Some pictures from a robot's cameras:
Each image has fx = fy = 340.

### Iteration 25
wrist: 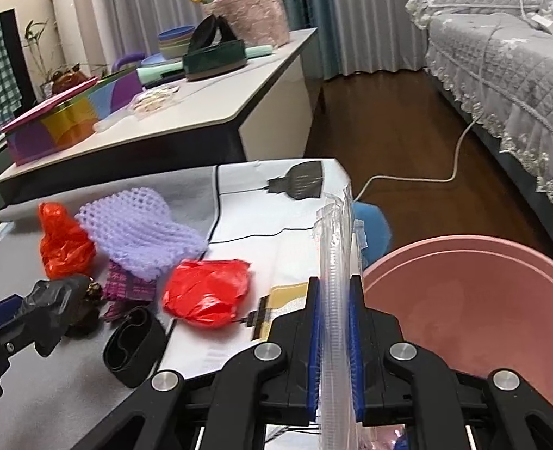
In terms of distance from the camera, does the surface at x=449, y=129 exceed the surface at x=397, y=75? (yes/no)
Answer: No.
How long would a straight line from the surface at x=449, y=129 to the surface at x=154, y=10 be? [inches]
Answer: 82.7 in.
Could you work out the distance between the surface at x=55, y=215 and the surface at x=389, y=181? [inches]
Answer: 33.8 in.

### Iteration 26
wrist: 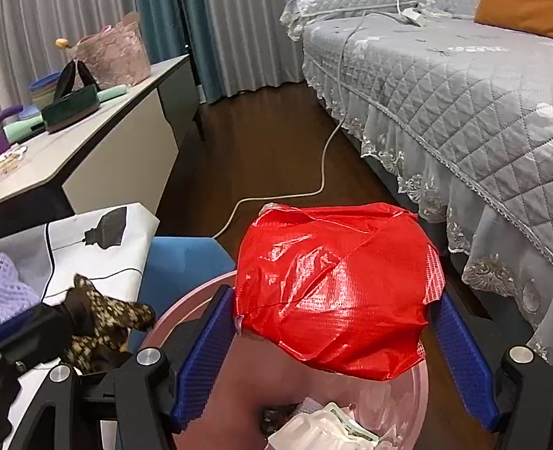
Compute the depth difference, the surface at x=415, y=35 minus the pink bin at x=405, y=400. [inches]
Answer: 16.1 in.
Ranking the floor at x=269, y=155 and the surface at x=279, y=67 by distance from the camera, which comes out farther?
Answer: The surface at x=279, y=67.
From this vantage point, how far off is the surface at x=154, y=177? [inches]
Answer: 28.9 in.
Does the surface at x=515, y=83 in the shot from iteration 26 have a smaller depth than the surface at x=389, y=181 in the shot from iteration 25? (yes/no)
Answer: Yes.
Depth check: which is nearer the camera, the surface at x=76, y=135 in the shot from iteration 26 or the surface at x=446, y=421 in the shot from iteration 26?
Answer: The surface at x=446, y=421 in the shot from iteration 26.
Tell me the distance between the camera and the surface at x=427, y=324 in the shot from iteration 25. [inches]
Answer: 14.6 in.
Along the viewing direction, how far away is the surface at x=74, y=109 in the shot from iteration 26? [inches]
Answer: 23.4 in.
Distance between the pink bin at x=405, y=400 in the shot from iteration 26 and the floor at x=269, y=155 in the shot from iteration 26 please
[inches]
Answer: 43.0 in.
